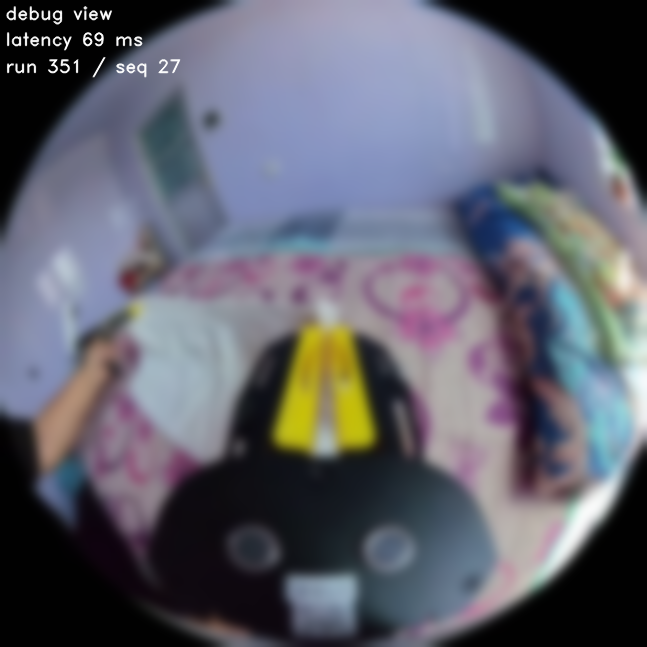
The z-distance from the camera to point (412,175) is six hundred eighty-five millimetres.
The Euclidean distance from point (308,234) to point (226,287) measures three hundred ninety-six millimetres.
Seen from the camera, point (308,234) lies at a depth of seven hundred twenty-two millimetres.
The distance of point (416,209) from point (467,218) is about three hundred three millimetres.
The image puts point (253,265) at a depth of six hundred sixteen millimetres.
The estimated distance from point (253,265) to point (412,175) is eight hundred sixty-four millimetres.
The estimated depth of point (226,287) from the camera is five hundred fifty-two millimetres.
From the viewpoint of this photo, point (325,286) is four hundred fifty-eight millimetres away.
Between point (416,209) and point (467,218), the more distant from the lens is point (416,209).
